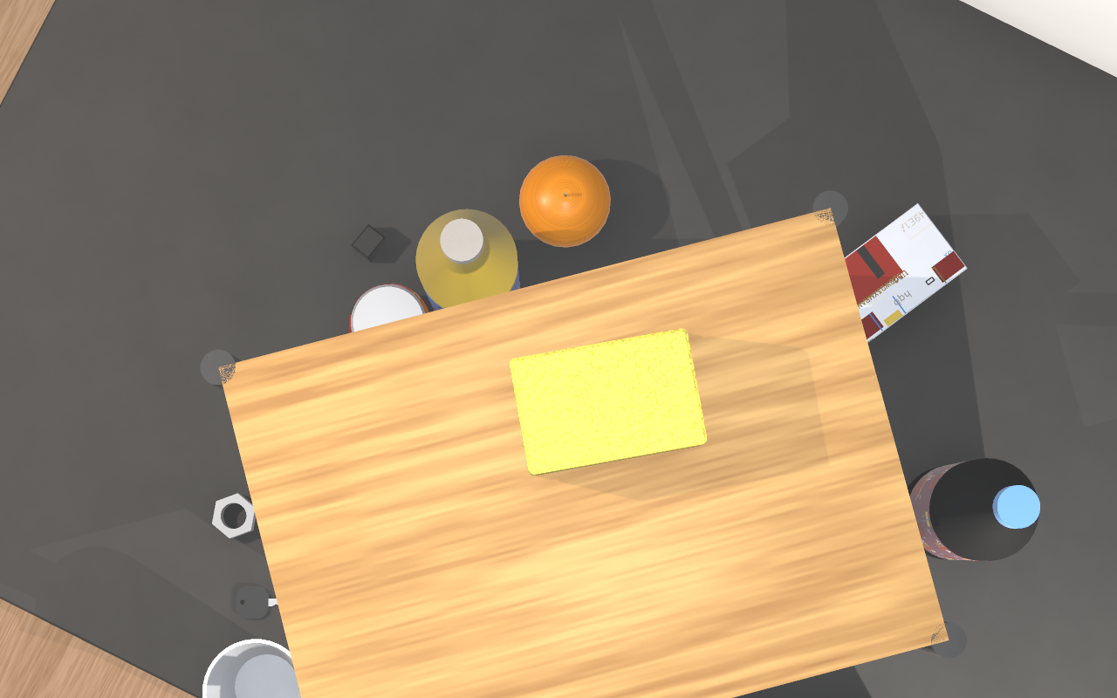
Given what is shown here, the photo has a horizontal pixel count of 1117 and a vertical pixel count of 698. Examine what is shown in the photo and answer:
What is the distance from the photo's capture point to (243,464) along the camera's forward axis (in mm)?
1455

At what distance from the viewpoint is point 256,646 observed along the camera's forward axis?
1902 mm

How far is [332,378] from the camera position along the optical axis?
1.460 meters

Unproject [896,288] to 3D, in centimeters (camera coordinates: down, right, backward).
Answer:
(-4.8, 26.8, -191.3)

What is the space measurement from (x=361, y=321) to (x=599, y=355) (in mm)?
488

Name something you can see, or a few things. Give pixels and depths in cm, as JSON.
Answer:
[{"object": "bottle", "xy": [466, 258], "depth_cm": 168.8}, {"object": "block", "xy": [369, 242], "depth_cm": 196.5}]

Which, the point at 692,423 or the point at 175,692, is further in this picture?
the point at 175,692

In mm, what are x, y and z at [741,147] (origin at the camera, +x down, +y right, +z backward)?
(-167, 151, -2000)

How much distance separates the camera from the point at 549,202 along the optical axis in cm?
192.8

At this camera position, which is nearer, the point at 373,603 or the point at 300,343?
the point at 373,603

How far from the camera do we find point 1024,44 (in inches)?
79.09

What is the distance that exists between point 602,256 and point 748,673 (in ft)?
2.010

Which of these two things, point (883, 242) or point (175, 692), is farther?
point (175, 692)

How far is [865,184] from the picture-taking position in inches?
78.67

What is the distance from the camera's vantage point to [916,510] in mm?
1888

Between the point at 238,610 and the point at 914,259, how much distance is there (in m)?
0.613

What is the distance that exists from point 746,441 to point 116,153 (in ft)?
2.466

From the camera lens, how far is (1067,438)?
1.982m
